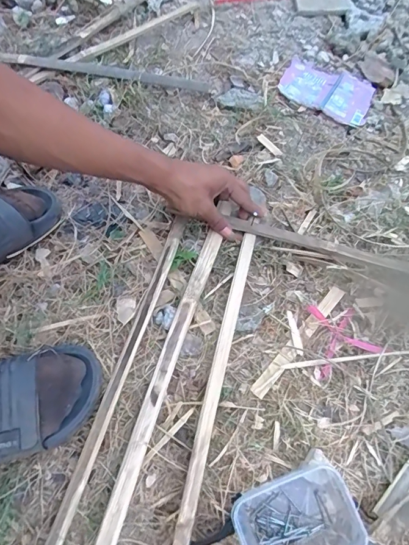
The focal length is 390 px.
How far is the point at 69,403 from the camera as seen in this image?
16.24 inches

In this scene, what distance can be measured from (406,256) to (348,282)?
95 millimetres

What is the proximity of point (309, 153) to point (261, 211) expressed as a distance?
0.154 meters

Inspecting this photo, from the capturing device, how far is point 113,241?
1.736ft

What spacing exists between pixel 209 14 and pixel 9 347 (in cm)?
68.4

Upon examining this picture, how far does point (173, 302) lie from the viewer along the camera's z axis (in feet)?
1.568

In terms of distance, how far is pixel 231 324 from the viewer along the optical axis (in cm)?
45.0

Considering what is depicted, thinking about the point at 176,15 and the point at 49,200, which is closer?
the point at 49,200

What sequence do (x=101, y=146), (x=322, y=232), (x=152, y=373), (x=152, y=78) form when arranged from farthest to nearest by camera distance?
1. (x=152, y=78)
2. (x=322, y=232)
3. (x=152, y=373)
4. (x=101, y=146)

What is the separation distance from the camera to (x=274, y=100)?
650 mm

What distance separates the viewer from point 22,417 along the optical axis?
39.0 centimetres

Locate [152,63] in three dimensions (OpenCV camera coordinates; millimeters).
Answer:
(-91, -369, 681)

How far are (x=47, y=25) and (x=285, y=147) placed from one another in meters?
0.500

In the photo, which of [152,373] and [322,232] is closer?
[152,373]

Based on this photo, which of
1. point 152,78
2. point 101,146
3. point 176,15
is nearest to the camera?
point 101,146

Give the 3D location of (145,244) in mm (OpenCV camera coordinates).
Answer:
(-80, -38, 521)

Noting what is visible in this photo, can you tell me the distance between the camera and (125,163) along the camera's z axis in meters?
0.411

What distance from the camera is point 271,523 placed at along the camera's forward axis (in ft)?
1.250

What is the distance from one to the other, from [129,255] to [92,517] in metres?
0.298

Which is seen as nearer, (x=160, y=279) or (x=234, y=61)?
(x=160, y=279)

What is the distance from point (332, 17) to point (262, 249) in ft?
1.772

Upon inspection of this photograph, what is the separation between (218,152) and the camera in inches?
23.49

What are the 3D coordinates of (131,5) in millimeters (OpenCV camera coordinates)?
(-139, -510, 735)
